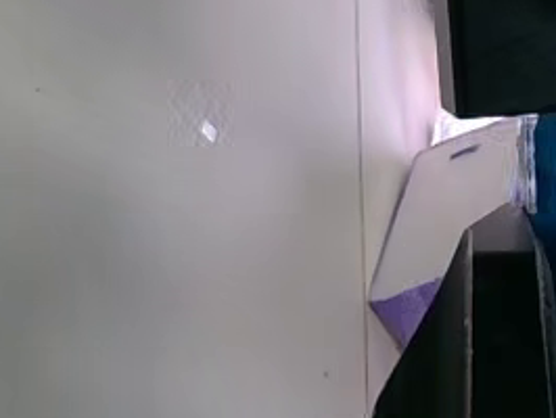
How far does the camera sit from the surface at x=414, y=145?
The surface at x=414, y=145 sits about 39.4 centimeters away.
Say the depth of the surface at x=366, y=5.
I'd say 34.3 centimeters.
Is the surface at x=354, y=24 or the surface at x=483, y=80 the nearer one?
I'd say the surface at x=483, y=80.
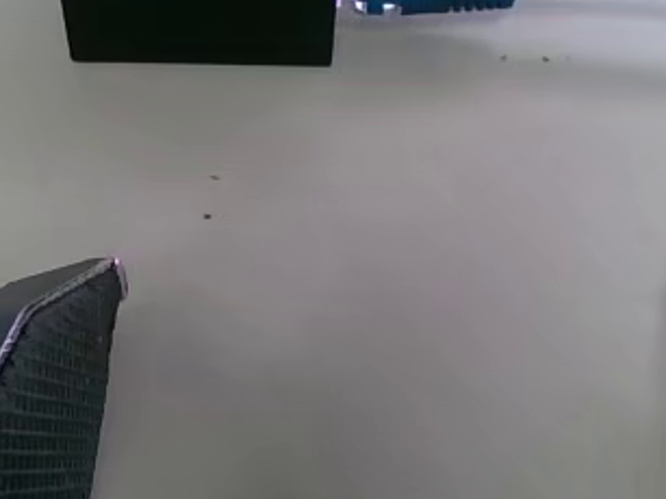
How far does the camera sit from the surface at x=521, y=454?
The surface at x=521, y=454 sits about 10.0 centimeters away.
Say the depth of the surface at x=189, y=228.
I'd say 11.8 centimeters.
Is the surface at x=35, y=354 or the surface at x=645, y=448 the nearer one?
I'd say the surface at x=35, y=354.
